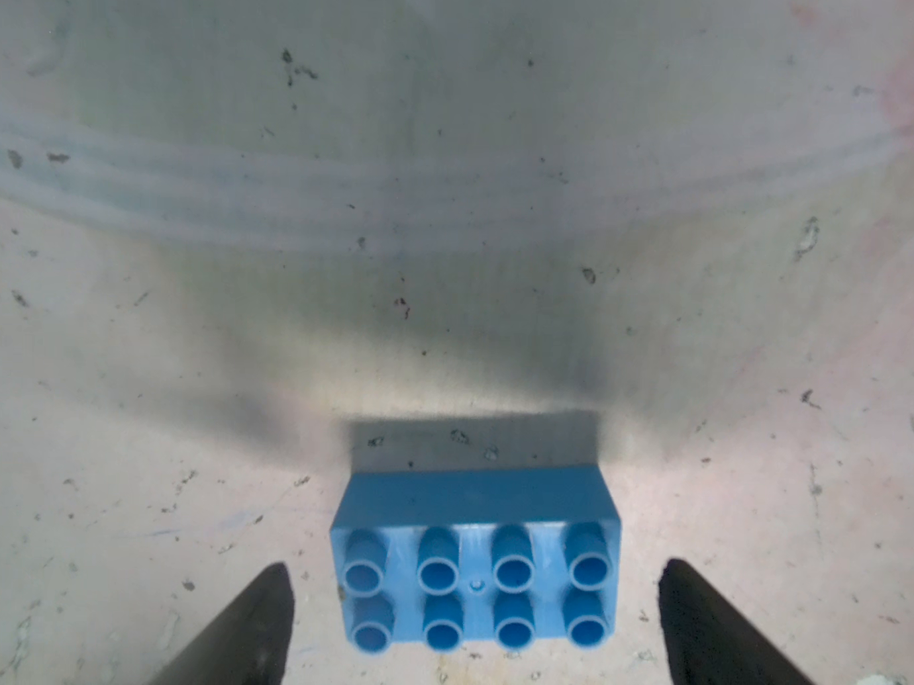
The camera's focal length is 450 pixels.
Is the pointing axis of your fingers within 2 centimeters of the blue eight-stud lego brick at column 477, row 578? Yep
